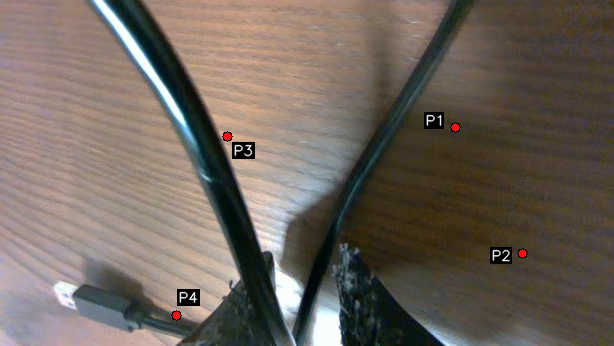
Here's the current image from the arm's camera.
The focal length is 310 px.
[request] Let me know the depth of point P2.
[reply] ~8.0cm.
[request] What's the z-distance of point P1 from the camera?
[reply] ~8.2cm.
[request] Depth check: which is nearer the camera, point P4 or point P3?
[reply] Point P3.
